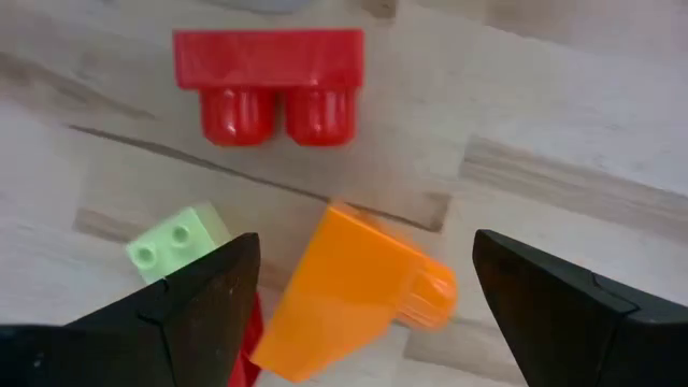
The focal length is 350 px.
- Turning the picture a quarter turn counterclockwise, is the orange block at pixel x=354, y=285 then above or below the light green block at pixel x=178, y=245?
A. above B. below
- A.
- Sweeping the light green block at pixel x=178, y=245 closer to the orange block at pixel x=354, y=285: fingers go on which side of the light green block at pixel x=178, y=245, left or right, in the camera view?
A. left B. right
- A.
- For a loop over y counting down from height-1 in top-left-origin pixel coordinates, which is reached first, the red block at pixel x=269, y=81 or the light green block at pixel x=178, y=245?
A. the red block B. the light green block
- B.
